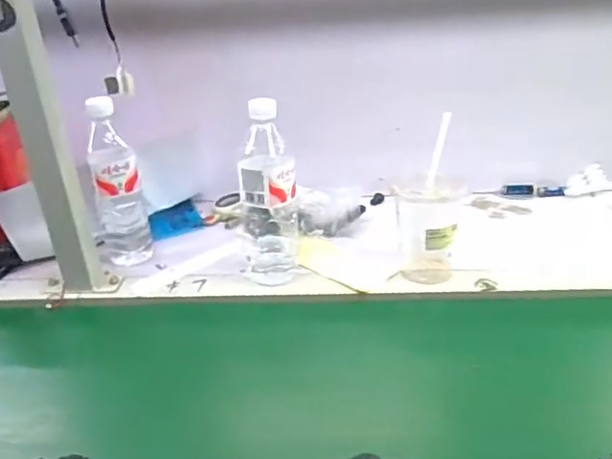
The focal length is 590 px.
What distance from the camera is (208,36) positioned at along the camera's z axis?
89.5 centimetres

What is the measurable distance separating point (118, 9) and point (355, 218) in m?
0.439

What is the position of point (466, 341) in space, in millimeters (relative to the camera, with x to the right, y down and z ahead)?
(246, 172, 906)

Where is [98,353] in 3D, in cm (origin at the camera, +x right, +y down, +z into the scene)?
(-27.5, 16.4, 78.2)

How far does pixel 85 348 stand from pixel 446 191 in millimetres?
503

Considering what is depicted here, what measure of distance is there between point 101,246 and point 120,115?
202 millimetres

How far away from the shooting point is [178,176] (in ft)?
3.075

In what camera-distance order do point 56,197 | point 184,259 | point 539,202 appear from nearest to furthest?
point 56,197 < point 184,259 < point 539,202

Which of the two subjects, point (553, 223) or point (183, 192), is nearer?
point (553, 223)

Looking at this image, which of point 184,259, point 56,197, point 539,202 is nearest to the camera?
point 56,197

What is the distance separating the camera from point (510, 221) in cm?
86.3

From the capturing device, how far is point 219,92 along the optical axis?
3.067ft

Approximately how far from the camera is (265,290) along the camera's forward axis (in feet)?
2.415

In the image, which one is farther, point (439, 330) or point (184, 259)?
point (439, 330)

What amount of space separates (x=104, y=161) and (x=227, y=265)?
0.685 feet

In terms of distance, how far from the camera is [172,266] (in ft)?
2.656

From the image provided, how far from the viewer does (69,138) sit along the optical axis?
699 mm

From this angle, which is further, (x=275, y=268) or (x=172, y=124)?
(x=172, y=124)

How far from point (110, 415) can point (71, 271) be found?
20.5 cm

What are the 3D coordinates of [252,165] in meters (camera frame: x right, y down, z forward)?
(-0.063, -0.075, 0.689)

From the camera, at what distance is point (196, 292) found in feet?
2.412

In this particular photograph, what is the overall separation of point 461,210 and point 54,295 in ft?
1.901

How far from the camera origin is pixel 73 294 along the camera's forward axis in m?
0.740
